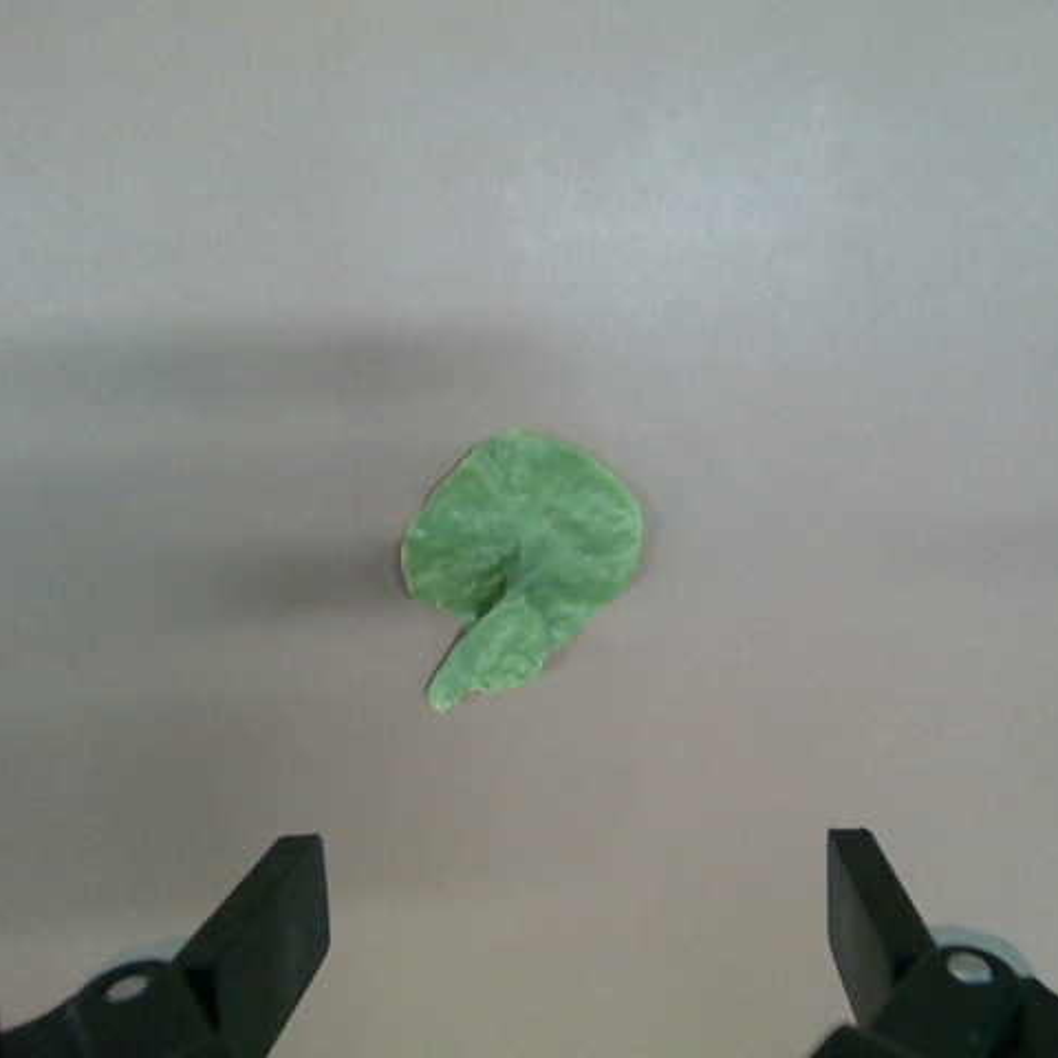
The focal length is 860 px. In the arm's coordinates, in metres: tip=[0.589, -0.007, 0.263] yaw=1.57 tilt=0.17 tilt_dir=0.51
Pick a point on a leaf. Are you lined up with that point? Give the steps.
Leaf: pixel (525, 541)
Where the gripper would land: (560, 515)
Error right in the image ~ -0.017 m
Error up in the image ~ -0.012 m
Image right, in the arm's axes = (cos(yaw), sin(yaw)) = (cos(1.57), sin(1.57)) = (0.001, 1.000)
Image up, in the arm's axes = (-sin(yaw), cos(yaw)) = (-1.000, 0.001)
Move = error right * image right + error up * image up = -0.017 * (0.001, 1.000) + (-0.012) * (-1.000, 0.001) = (0.012, -0.017) m
Target = tip + move = (0.589, -0.007) + (0.012, -0.017) = (0.601, -0.024) m
Distance to move = sqrt(0.012**2 + (-0.017)**2) = 0.021 m
Lined up (within 0.02 m)? 0.021 >= 0.02, so no
